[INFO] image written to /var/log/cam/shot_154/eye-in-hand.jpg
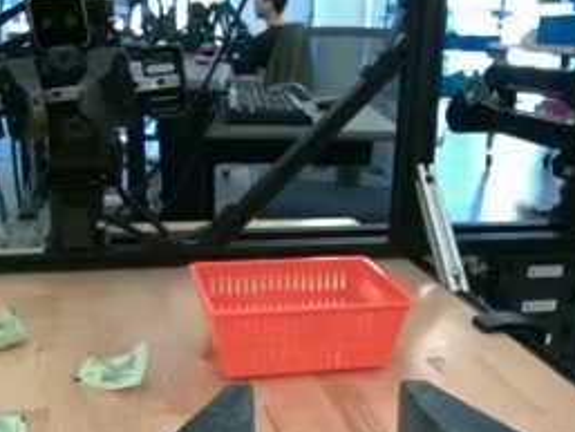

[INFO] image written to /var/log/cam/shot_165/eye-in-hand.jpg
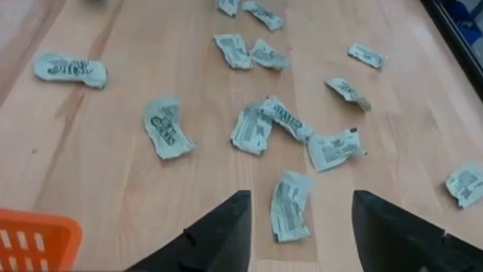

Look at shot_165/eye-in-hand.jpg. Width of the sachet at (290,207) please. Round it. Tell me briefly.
Side to side, the width of the sachet at (290,207) is about 3 cm.

